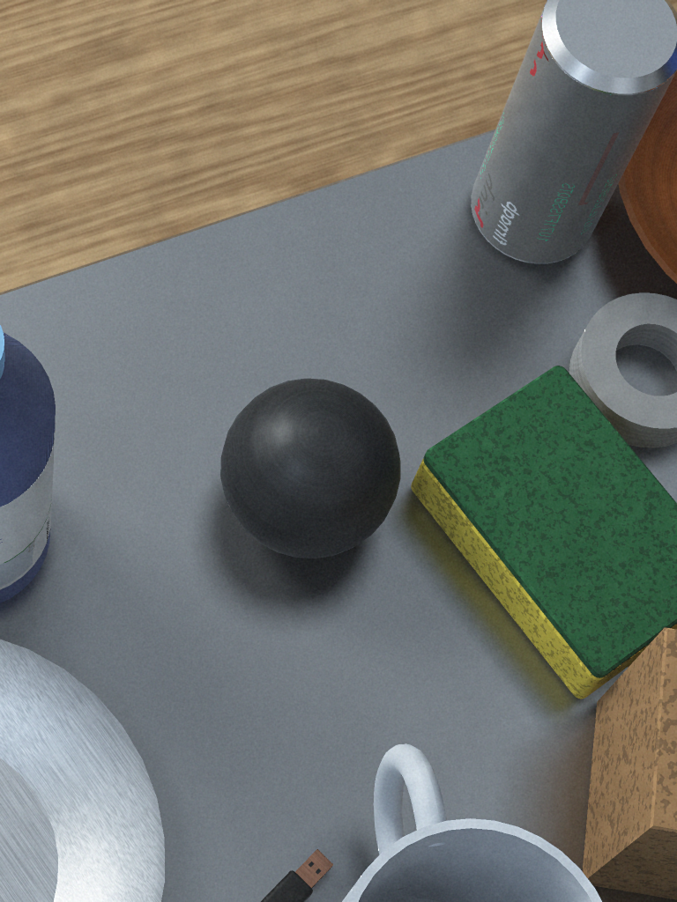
Is the sponge at (560, 527) farther from the camera than the mug at (456, 849)?
=> Yes.
Camera distance of the spot at (653, 824)? Say it as you would aloud.
=> Sixty-six centimetres.
The sponge at (560, 527) to the can at (573, 123), how far? Say it as you would aloud.
=> Fifteen centimetres.
How far does the camera sit from the ball at (310, 468)? Say it as you would aloud.
=> Seventy-two centimetres.
